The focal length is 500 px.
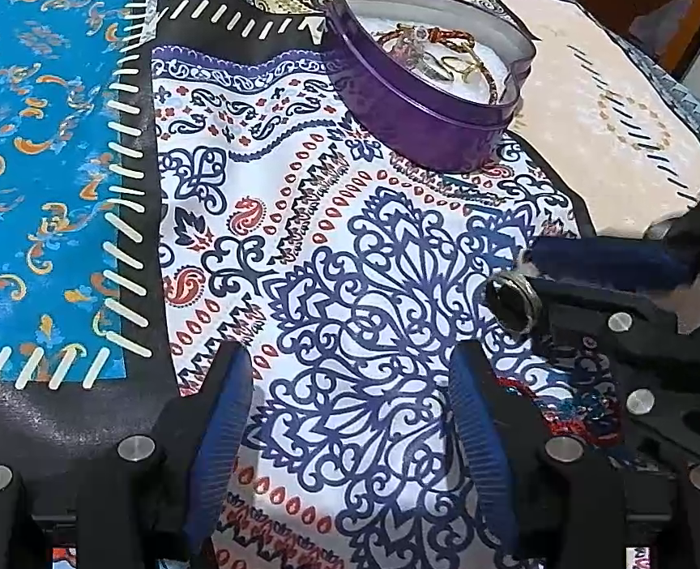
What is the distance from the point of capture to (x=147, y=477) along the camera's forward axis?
0.075m

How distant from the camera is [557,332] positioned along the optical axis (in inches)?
5.57

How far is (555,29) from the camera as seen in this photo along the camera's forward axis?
30.0cm

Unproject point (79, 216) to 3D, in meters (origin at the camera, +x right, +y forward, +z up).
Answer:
(-0.091, 0.148, 0.021)

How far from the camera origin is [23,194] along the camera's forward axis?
14.7cm

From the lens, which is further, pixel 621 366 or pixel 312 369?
pixel 312 369

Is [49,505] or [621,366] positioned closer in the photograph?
[49,505]

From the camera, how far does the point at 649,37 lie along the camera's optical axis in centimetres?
127.6

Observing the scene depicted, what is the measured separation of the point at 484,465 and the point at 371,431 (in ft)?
0.183

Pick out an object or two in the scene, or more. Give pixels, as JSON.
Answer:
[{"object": "tin", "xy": [431, 78]}]

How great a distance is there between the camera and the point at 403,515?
0.395ft

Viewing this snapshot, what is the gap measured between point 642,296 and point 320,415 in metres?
0.105

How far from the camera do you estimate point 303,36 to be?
0.224 meters

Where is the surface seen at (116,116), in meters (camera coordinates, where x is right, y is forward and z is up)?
(-0.093, 0.174, 0.065)

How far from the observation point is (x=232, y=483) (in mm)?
126

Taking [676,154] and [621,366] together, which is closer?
[621,366]

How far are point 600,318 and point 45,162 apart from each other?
0.648 ft

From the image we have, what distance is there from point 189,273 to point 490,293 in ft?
0.326
